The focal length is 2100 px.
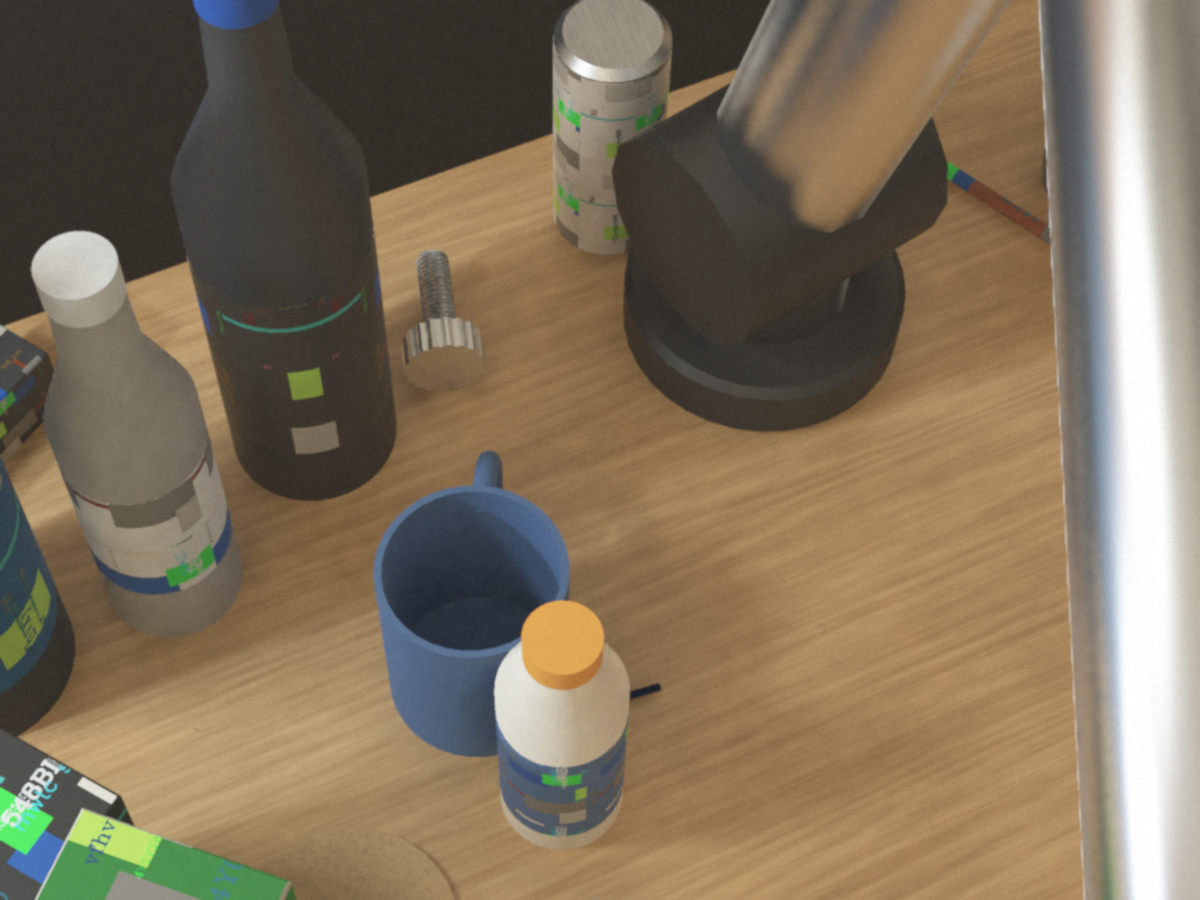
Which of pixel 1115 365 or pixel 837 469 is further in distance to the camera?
pixel 837 469

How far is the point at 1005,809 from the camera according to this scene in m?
0.88

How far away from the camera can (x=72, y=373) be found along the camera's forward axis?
2.531 feet

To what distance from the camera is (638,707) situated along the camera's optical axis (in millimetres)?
904

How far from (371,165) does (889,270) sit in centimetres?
65.0

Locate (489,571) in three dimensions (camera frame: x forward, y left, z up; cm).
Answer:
(90.6, 4.8, -5.3)

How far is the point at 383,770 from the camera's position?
2.909ft

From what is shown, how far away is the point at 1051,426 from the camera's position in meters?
0.98

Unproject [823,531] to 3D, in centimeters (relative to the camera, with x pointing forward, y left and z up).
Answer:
(95.2, -10.2, -3.7)

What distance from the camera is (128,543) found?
0.85 meters

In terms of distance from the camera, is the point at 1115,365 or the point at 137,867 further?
the point at 137,867

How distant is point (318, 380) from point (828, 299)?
23.6 cm

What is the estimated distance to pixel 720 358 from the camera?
959 mm

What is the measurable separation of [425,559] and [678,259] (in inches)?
6.80

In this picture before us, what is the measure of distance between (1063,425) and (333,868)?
0.45 metres

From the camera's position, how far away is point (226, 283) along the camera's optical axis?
0.82m

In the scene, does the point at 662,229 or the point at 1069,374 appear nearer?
the point at 1069,374
